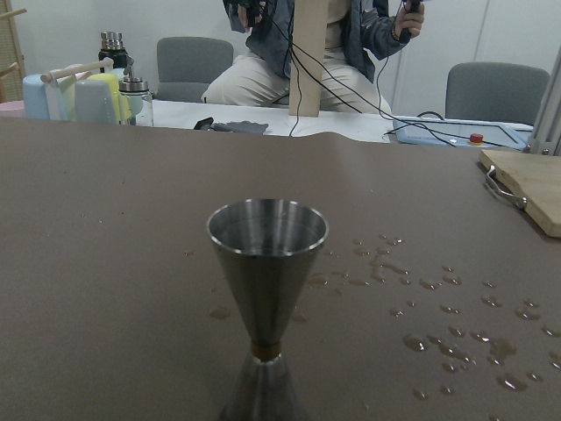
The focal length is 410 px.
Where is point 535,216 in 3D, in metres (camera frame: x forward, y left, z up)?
(0.429, -0.268, -0.004)

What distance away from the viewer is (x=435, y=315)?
11.54 inches

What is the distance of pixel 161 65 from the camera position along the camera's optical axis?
2.29 m

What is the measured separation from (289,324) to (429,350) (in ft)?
0.30

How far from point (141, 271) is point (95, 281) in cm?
3.3

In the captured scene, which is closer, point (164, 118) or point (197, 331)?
point (197, 331)

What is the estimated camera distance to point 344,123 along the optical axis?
1206 mm

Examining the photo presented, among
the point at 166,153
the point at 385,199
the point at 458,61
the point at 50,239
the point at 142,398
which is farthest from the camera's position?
the point at 458,61

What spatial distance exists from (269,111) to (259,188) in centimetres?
85.4

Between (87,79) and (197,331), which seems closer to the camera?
(197,331)

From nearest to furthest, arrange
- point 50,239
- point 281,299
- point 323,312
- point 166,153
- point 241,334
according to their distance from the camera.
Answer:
point 281,299
point 241,334
point 323,312
point 50,239
point 166,153

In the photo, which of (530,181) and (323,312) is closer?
(323,312)

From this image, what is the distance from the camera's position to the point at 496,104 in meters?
1.78

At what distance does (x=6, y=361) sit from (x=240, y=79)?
130.0 cm

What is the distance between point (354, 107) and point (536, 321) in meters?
1.21

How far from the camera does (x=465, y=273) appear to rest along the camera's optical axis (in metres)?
0.34

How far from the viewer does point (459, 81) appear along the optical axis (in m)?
1.74

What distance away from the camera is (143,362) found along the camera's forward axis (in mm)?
242

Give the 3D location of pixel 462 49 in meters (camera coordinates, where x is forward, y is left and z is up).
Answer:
(2.306, -1.028, 0.926)

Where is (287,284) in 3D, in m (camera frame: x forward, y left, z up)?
(0.152, -0.003, -0.027)

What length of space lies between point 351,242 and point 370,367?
0.489ft

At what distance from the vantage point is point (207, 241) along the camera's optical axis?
1.212 feet

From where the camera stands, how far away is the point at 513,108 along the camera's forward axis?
5.856 ft
